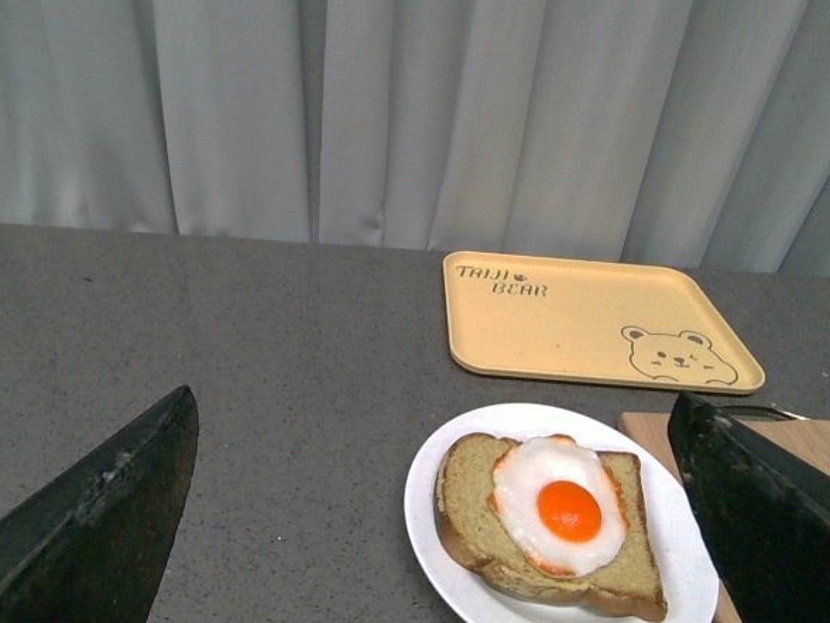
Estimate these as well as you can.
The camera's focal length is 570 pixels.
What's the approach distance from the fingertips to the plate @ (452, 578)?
0.133 m
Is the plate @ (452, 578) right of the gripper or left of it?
right
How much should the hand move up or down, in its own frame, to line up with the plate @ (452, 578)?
down: 0.249 m
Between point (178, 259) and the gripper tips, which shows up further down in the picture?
the gripper tips
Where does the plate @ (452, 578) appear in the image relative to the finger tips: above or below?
below
